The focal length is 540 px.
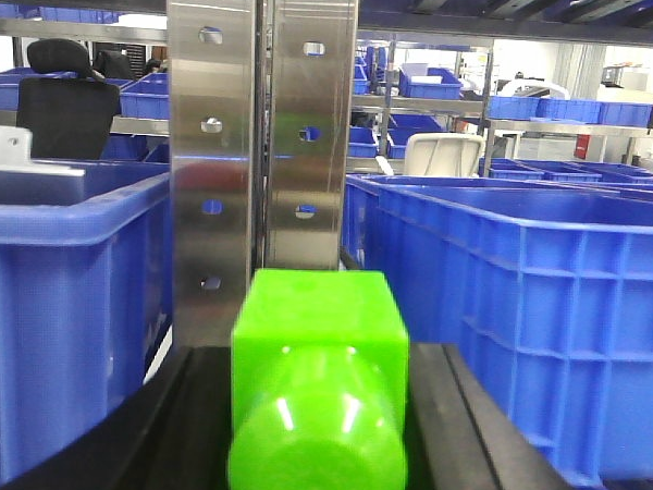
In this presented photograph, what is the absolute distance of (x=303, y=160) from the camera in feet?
1.025

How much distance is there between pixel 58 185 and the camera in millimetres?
250

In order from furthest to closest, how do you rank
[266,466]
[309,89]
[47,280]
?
[309,89] > [47,280] > [266,466]

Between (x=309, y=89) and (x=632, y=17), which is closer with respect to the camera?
(x=309, y=89)

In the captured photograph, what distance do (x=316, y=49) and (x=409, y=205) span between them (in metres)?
0.265

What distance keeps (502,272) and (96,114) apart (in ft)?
7.550

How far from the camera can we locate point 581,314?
12.97 inches

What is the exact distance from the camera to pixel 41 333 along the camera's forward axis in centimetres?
24.4

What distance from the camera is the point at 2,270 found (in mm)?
229

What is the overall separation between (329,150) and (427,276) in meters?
0.208

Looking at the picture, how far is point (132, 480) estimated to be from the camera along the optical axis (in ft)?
0.241

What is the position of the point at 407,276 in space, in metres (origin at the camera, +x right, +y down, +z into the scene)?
(0.081, 0.031, 0.544)

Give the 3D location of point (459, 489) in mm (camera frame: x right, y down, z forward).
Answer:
(18, 32, 74)

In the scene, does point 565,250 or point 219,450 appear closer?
point 219,450

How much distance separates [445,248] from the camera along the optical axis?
43.8cm

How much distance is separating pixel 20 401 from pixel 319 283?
8.23 inches

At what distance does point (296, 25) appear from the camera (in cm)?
29.2
